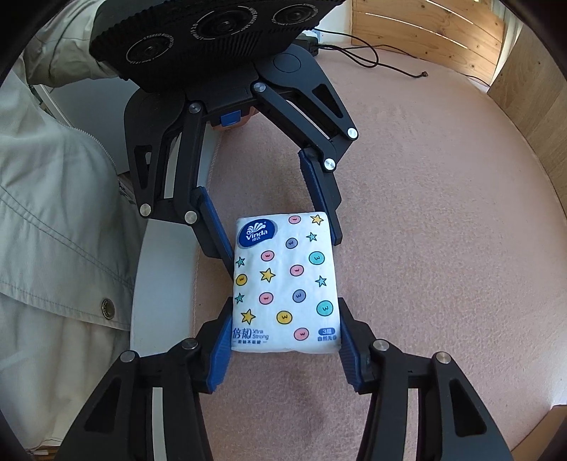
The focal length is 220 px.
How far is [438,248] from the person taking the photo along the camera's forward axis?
134 millimetres

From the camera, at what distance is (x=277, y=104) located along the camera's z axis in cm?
9.4

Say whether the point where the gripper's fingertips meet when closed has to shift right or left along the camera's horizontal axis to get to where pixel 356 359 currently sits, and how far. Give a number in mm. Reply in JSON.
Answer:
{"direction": "right", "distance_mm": 26}

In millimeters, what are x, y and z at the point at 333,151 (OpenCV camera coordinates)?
(27, -51, 110)

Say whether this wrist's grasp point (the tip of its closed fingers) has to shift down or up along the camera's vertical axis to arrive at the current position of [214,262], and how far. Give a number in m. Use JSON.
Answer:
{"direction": "up", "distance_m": 0.025}

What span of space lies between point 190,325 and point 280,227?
0.09 m

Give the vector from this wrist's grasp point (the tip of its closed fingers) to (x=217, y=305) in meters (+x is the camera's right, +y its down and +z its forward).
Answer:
(-0.044, 0.002, 0.005)

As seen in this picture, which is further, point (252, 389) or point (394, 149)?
point (394, 149)

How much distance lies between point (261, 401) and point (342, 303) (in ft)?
0.26

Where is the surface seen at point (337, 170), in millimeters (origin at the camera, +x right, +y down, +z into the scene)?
(44, -62, 168)

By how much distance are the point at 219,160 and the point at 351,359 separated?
0.619ft

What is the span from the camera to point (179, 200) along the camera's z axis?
99 millimetres

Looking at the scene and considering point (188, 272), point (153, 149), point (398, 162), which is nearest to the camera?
point (153, 149)

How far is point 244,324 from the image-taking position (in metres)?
0.10

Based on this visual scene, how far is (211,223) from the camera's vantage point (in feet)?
0.35

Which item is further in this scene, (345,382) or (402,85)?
(402,85)

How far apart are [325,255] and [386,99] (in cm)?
25.0

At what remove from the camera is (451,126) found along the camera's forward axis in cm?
19.0

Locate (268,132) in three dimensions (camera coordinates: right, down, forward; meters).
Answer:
(-0.015, -0.113, 0.196)

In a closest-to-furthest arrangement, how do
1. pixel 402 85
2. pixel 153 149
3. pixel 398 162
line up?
pixel 153 149 < pixel 398 162 < pixel 402 85

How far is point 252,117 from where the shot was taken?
0.21m

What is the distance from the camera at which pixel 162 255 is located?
0.15 meters

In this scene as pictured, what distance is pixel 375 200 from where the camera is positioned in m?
0.15

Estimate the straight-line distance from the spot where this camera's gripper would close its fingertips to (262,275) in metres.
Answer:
0.04

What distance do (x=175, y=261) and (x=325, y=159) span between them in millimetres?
125

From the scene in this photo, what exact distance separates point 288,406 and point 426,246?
0.14m

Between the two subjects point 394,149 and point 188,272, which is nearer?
point 188,272
